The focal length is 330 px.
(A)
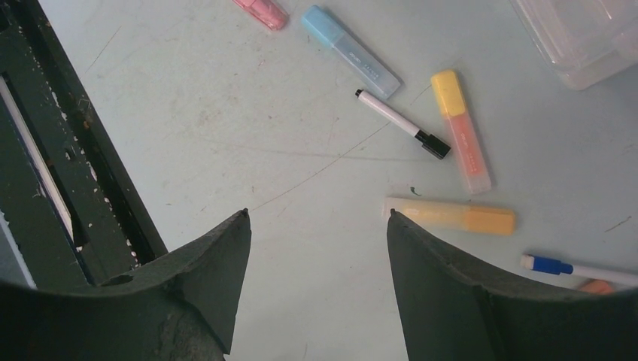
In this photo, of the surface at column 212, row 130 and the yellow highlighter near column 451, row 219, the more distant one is the surface at column 212, row 130.
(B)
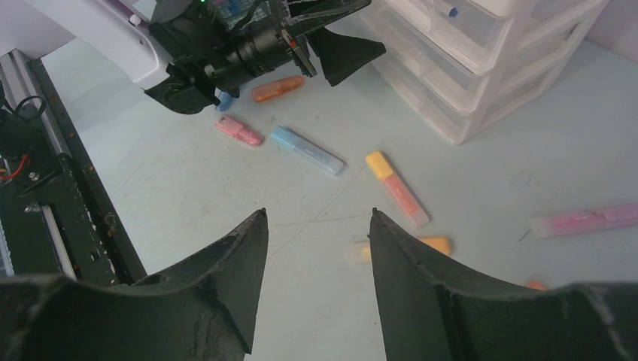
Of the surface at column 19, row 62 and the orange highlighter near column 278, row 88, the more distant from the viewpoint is the surface at column 19, row 62.
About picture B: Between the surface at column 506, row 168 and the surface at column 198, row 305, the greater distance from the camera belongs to the surface at column 506, row 168.
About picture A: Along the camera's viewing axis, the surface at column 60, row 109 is 14.4 inches out.
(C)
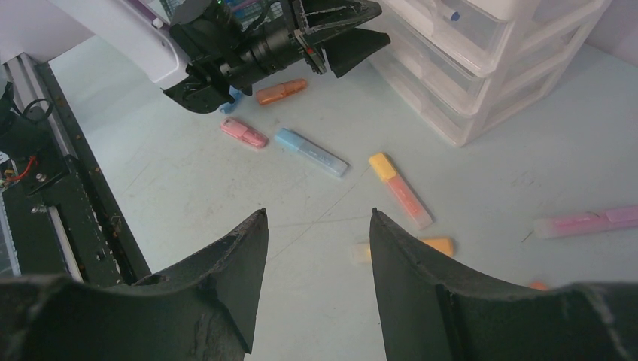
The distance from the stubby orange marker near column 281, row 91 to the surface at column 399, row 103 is 7.4 inches.
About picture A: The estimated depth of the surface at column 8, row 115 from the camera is 14.7 inches.
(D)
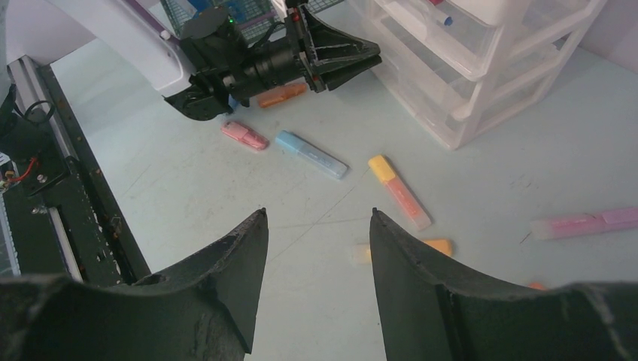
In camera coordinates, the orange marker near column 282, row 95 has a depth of 20.9 inches.
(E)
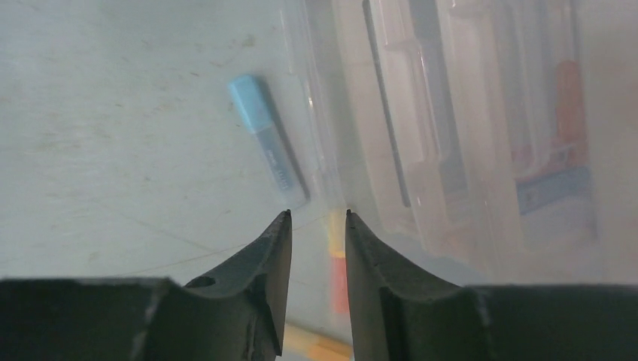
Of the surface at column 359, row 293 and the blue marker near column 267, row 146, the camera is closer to the surface at column 359, row 293.
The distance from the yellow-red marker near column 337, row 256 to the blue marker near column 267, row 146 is 4.7 inches.
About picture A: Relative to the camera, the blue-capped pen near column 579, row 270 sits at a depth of 11.1 inches.
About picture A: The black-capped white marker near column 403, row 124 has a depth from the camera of 12.1 inches.
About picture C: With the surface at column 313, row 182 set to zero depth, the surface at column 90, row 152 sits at 3.9 inches.
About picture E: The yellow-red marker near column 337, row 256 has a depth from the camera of 11.9 inches.
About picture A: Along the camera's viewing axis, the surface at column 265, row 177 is 13.1 inches out.
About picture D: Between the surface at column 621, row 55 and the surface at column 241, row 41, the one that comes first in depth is the surface at column 241, row 41.
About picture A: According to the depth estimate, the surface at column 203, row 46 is 13.7 inches from the camera.
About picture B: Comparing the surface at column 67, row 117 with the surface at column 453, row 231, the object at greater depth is the surface at column 67, row 117.
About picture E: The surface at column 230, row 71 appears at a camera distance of 10.6 inches.
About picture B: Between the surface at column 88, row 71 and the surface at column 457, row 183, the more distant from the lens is the surface at column 88, row 71.
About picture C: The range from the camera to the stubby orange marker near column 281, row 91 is 20.6 inches.
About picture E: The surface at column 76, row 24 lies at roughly 9.3 inches from the camera.
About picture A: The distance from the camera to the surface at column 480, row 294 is 2.5 inches.
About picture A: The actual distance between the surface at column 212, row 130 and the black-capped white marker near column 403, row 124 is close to 7.7 inches.
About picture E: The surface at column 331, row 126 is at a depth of 11.7 inches.
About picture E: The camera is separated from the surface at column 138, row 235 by 10.5 inches.
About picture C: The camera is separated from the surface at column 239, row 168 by 19.0 inches.
